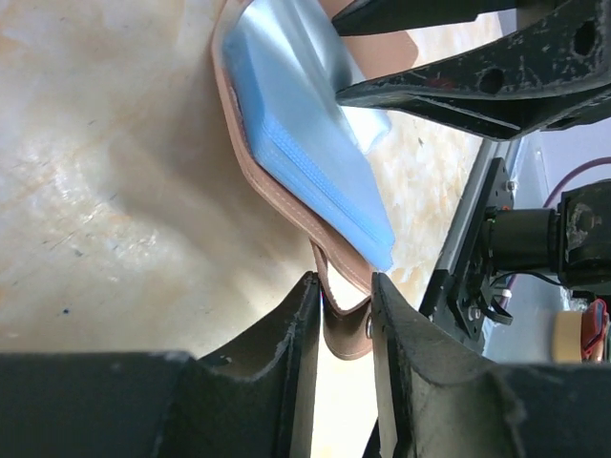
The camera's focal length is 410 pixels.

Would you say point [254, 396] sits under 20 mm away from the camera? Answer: No.
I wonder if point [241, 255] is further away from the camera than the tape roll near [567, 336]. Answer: No.
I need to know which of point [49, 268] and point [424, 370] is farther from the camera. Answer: Point [49, 268].
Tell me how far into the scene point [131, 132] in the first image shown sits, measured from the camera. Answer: ~138 mm.
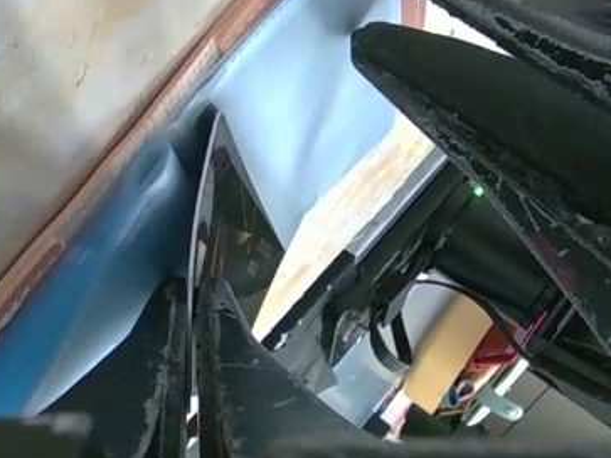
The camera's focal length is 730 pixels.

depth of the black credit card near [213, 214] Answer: ~146 mm.
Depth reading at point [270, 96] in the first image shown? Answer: ~136 mm.
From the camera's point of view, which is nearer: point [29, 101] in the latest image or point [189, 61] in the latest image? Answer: Point [29, 101] in the latest image.
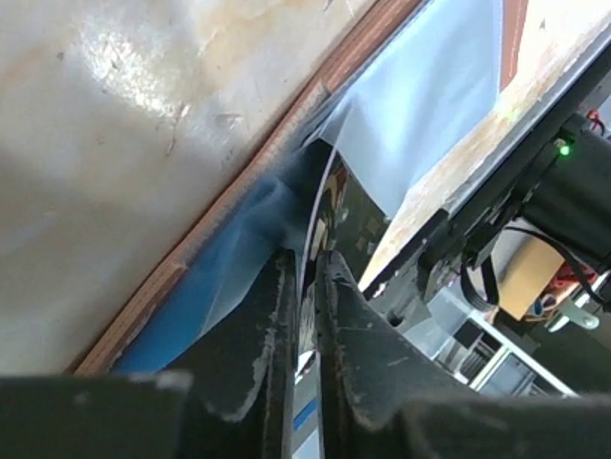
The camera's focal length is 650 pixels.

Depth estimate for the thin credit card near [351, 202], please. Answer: ~161 mm.
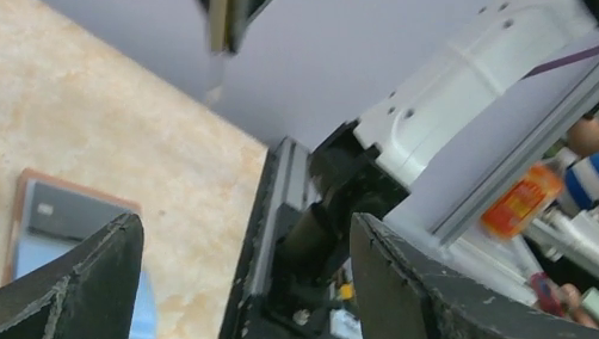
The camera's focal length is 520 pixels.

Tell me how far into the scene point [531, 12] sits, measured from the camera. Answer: ~412 mm.
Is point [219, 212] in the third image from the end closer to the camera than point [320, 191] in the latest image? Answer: Yes.
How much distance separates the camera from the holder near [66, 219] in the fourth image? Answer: ~376 mm.
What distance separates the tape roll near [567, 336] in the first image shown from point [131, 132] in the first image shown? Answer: ~726 mm.
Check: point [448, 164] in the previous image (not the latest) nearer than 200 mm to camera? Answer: No.
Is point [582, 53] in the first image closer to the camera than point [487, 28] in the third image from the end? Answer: Yes.
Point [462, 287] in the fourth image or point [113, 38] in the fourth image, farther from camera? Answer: Point [113, 38] in the fourth image.
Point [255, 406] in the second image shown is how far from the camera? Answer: ~83 mm.
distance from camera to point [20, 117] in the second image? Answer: ~94 mm.
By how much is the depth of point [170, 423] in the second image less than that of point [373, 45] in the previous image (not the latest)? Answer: 40 mm.
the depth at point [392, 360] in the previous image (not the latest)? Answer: ~87 mm.
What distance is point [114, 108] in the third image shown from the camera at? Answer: ~83 mm.
